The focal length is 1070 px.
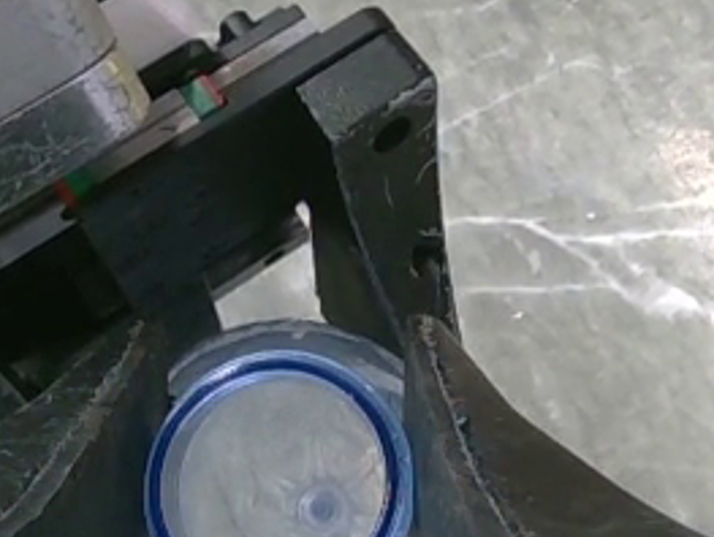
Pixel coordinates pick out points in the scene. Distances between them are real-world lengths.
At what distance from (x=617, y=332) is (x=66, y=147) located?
1.083 ft

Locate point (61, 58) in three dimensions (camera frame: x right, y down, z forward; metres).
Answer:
(-0.031, -0.022, 0.111)

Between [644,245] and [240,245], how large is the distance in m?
0.261

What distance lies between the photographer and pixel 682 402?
0.401 meters

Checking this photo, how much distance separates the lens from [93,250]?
0.182 meters

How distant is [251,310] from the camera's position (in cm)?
47.1

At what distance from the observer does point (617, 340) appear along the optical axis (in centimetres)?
41.5

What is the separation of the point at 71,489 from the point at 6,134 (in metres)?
0.041

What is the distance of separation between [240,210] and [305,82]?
0.099 ft

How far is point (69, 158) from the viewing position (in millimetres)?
117

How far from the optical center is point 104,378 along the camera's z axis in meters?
0.116

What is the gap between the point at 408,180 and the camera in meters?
0.185

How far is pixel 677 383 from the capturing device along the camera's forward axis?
0.404 metres

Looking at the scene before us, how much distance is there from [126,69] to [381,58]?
64 mm

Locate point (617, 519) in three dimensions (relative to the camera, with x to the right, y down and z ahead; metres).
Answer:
(0.019, 0.018, 0.080)

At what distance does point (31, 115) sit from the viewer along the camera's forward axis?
4.41 inches

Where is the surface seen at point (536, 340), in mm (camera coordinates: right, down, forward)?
(70, 28, 426)

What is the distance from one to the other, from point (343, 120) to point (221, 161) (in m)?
0.024
